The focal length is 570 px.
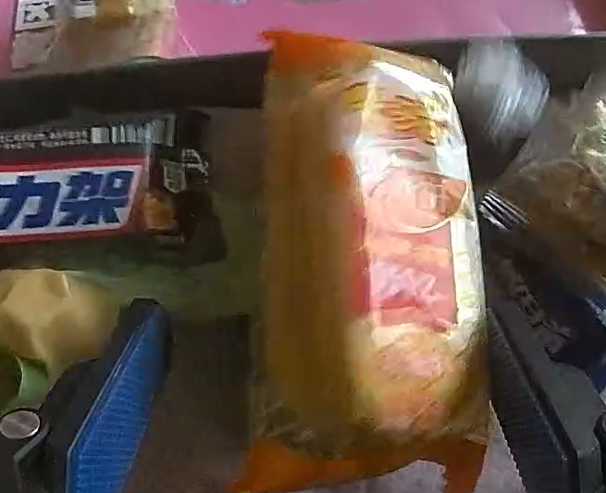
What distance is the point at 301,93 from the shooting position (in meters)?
0.124

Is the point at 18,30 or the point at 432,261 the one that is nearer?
the point at 432,261

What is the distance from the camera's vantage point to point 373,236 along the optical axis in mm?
107

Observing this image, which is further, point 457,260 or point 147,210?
point 147,210

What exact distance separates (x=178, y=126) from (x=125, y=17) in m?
0.032

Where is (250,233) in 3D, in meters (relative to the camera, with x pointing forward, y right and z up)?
(0.146, -0.013, 0.003)

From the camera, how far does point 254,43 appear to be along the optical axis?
0.170 m

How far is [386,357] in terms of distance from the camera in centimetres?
9.9

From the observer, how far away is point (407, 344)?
0.101 meters

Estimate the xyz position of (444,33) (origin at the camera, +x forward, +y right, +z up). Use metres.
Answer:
(0.181, 0.048, 0.072)

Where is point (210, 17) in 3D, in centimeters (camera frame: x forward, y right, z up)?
(17.1, -3.0, 7.3)

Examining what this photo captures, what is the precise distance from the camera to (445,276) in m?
0.109

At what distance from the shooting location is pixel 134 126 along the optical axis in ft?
0.444

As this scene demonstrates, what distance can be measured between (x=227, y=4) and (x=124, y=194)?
0.081 meters

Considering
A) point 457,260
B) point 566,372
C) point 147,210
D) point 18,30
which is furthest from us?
point 18,30

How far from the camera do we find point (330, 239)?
0.355ft

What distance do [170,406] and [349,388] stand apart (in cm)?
5.9

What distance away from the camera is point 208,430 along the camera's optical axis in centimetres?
13.7

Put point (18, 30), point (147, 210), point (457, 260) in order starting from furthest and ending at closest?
1. point (18, 30)
2. point (147, 210)
3. point (457, 260)

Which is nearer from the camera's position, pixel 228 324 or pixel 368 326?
pixel 368 326

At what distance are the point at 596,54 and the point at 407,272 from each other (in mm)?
119

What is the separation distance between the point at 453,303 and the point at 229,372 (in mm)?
62

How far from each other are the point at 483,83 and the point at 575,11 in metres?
0.101
